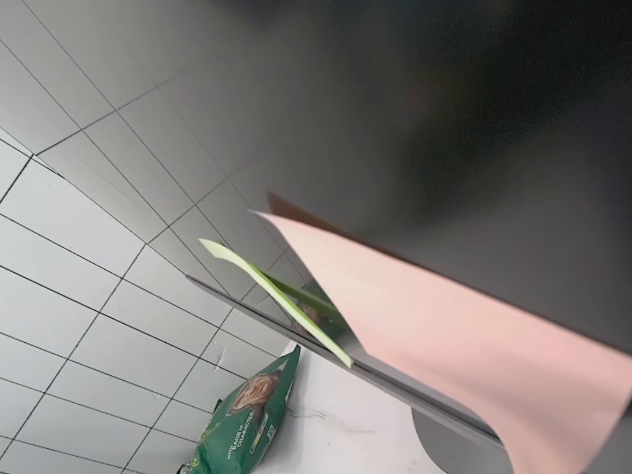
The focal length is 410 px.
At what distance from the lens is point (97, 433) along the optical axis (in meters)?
0.751

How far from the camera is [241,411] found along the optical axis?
23.50 inches

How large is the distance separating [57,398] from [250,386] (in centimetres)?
31.5

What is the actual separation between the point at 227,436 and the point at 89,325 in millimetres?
295

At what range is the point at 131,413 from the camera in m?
0.761

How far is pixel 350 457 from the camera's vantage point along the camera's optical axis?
452 millimetres

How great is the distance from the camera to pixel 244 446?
21.38 inches

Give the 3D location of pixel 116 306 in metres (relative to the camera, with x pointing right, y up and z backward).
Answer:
(-0.308, -0.108, -0.718)

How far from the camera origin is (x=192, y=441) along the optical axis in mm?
807

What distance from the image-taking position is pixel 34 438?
72.4 centimetres

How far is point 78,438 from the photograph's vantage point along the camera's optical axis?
74.4cm

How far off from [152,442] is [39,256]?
350mm

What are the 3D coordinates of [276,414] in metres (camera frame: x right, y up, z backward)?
(-0.053, -0.240, -0.593)

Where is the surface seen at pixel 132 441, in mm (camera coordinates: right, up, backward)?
(-315, -339, -770)

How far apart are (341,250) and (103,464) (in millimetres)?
837

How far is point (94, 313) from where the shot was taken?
2.334 feet
